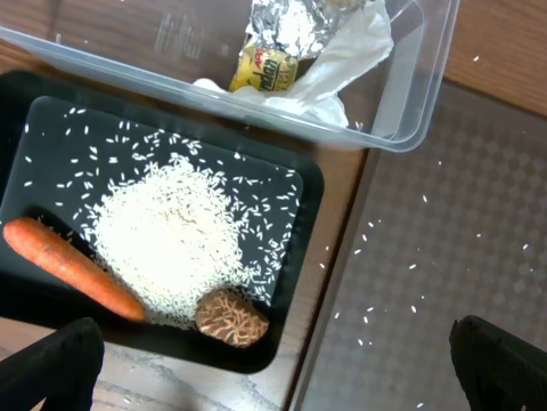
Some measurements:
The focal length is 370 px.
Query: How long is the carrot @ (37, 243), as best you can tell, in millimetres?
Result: roughly 133 millimetres
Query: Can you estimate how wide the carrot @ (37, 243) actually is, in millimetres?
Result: roughly 25 millimetres
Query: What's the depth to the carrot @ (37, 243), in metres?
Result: roughly 0.30 metres
